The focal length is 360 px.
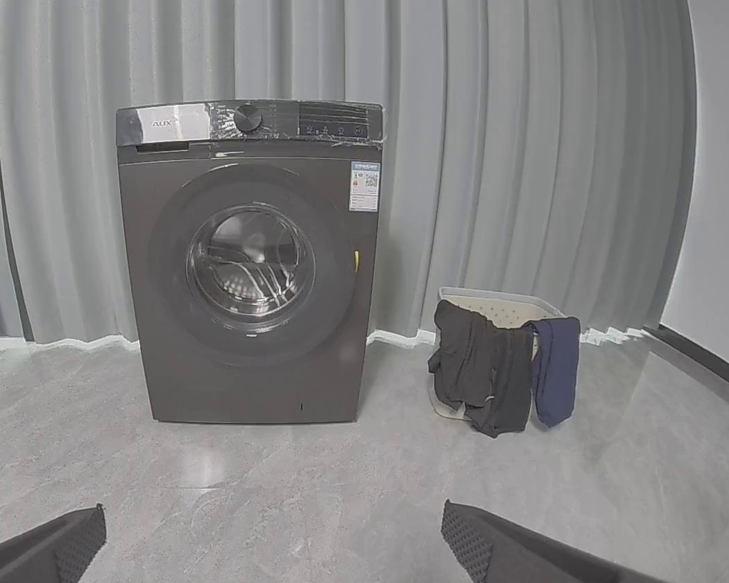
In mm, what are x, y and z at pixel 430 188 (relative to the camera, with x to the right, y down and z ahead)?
(265, -400, 1427)

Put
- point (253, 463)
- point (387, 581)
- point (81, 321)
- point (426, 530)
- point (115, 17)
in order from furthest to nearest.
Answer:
1. point (81, 321)
2. point (115, 17)
3. point (253, 463)
4. point (426, 530)
5. point (387, 581)

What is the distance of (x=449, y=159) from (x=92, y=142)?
138.4 centimetres

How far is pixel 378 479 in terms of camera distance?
82.4 cm

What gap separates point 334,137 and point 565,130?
1381 mm

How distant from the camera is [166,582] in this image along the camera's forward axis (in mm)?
455

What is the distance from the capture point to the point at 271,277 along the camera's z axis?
32.77 inches

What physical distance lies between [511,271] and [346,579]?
1.498 meters

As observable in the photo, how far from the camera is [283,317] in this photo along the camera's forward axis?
845 mm

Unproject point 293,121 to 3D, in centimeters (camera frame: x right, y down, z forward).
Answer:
(-13.4, -36.2, 72.1)

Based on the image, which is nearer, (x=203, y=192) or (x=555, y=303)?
(x=203, y=192)

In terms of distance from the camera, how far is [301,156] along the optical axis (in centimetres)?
74.8

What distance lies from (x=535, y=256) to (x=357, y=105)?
1234 millimetres

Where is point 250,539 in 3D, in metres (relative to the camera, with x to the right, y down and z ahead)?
(-0.204, 0.501, 0.594)

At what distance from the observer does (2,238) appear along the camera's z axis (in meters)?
0.950

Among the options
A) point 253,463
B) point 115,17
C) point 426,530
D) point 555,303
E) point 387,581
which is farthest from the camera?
point 555,303

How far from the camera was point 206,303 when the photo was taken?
0.795 m

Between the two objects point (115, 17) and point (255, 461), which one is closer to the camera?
point (255, 461)

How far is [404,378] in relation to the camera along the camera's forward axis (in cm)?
131.2

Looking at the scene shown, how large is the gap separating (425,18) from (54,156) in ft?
4.886

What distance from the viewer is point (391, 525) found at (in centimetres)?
69.3

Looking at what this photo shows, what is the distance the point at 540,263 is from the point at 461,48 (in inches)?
40.85

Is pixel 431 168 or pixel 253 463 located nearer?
pixel 253 463
